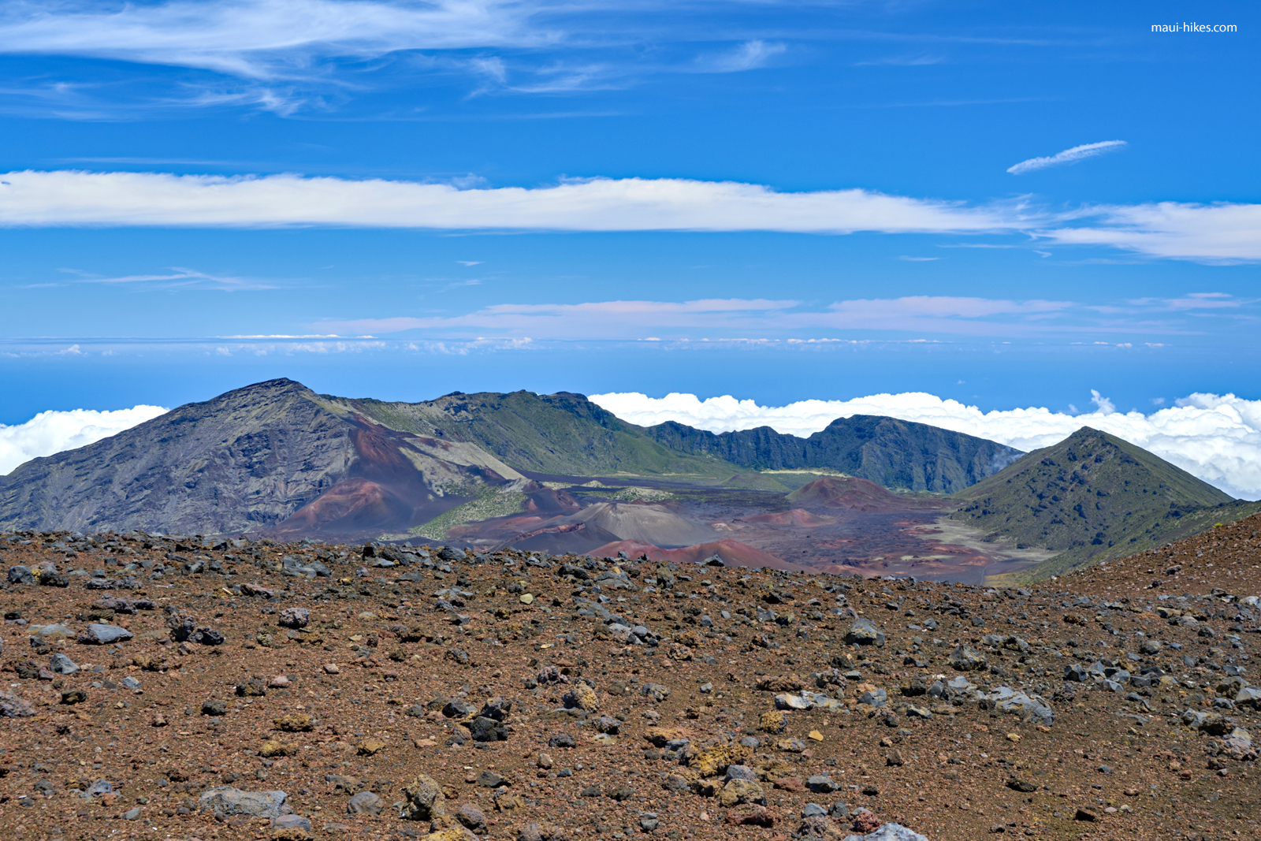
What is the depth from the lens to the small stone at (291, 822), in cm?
832.8
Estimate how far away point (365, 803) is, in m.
8.820
